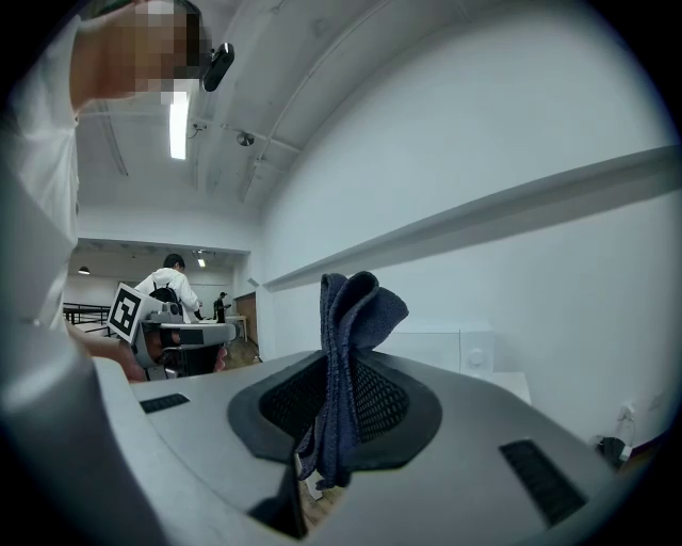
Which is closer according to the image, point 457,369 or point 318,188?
point 457,369

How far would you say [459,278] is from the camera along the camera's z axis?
2.308 feet

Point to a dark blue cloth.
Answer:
(355, 311)

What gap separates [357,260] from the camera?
1252 millimetres

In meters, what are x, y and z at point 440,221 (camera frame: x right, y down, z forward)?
(0.530, -0.254, 0.746)

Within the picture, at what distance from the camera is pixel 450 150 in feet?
1.932

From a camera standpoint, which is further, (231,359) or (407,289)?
(231,359)

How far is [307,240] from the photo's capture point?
153.5cm

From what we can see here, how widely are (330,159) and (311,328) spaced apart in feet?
5.716

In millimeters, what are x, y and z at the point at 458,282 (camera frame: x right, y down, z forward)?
(603, 63, 706)

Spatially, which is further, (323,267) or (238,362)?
(238,362)

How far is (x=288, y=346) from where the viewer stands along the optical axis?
2176mm

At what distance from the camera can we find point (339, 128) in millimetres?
1266

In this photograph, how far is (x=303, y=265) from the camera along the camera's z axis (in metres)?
1.570

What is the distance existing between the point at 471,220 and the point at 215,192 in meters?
3.726

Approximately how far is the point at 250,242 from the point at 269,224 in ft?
2.067

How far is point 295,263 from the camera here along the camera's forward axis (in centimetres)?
170.3

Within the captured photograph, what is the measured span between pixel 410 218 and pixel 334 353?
82.8 cm
